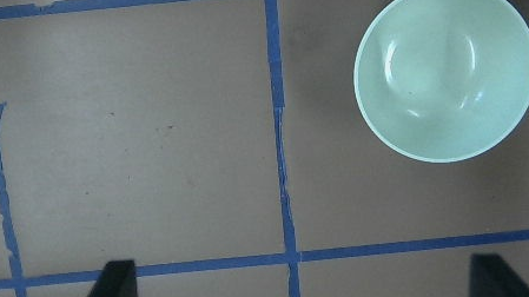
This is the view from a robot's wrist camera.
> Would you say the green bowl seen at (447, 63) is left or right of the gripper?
right
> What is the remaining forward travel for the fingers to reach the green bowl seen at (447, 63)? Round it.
30 centimetres
